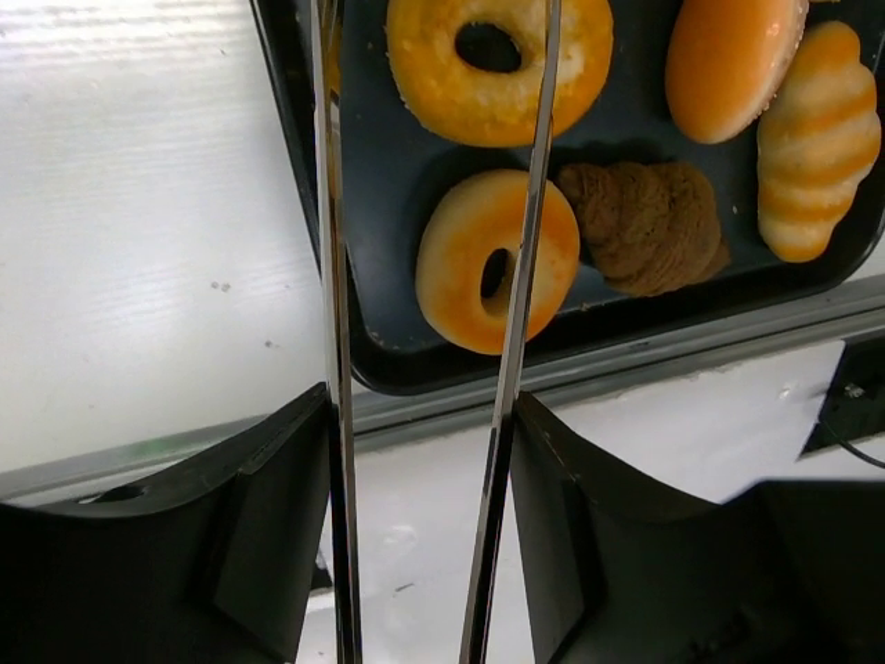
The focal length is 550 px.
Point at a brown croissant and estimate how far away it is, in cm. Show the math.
Location: (643, 228)
Edge pixels: (580, 237), (716, 205)
Span in pixels = sqrt((716 - 580)^2 + (237 - 205)^2) = 140 px
Actual span: about 6.8 cm
Depth = focal length * actual span / span in pixels = 550 * 6.8 / 140 = 26.7 cm
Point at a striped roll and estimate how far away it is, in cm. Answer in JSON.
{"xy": [816, 139], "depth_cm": 28.1}
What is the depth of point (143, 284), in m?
0.261
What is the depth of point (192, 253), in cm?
26.0
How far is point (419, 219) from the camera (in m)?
0.280
